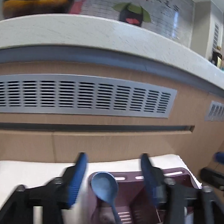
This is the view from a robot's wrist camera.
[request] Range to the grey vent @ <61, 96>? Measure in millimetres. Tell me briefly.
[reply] About 233 mm.
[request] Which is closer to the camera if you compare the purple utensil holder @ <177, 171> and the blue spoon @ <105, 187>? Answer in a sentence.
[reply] The blue spoon is nearer the lens.
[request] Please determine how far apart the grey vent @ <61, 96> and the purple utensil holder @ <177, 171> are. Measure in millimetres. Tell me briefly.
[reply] Estimated: 257 mm.
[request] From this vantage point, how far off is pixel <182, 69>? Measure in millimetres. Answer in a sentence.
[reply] I'd estimate 254 mm.
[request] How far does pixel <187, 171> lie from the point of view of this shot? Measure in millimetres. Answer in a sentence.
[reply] It's 201 mm away.
